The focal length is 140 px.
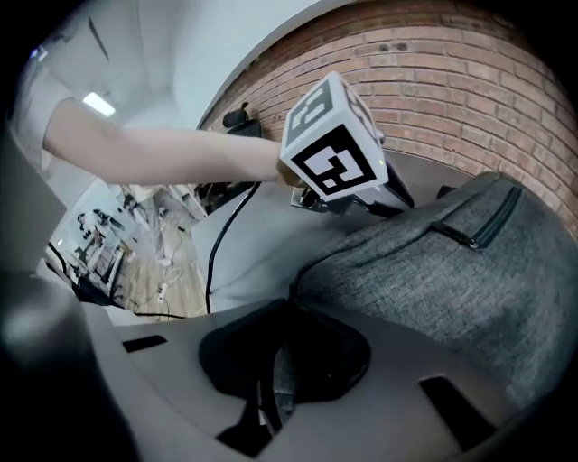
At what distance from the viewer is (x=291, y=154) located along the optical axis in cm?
9.8

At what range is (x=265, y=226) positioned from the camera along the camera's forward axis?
0.976ft

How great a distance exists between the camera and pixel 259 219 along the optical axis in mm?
323

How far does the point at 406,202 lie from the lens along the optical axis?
0.148 metres

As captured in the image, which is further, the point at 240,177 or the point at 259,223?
the point at 259,223

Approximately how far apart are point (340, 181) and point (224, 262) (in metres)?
0.247

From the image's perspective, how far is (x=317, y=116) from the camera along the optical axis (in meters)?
0.075

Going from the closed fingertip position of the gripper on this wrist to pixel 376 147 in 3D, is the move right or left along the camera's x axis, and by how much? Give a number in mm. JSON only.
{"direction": "right", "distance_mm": 67}

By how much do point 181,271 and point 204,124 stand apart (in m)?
2.449

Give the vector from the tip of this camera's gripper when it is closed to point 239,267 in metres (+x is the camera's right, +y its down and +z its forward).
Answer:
(-0.083, 0.011, 0.128)

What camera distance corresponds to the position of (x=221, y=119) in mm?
1356

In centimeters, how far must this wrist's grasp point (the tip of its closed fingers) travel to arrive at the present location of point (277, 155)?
13.8

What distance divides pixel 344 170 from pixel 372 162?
2.1 cm

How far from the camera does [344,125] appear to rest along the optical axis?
0.214 ft

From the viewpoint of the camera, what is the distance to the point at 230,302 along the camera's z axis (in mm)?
189

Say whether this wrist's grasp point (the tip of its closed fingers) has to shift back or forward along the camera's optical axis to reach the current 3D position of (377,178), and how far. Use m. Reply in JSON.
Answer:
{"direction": "back", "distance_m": 0.019}

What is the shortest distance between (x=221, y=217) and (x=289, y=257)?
0.276 m

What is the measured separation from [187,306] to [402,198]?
64.23 inches

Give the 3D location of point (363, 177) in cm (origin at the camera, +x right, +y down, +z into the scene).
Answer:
(5.6, -4.2, 9.2)

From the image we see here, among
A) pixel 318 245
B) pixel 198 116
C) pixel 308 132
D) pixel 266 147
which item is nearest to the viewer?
pixel 308 132

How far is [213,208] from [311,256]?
5.066 ft

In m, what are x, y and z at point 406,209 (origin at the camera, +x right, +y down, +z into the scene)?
(0.153, -0.029, 0.145)

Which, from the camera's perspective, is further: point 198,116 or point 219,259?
point 198,116

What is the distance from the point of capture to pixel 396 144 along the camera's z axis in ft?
1.429

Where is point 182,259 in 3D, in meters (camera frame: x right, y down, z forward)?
(-1.420, 0.366, 1.533)

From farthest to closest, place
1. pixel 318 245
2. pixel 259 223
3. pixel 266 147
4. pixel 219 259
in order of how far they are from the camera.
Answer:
pixel 259 223
pixel 219 259
pixel 318 245
pixel 266 147
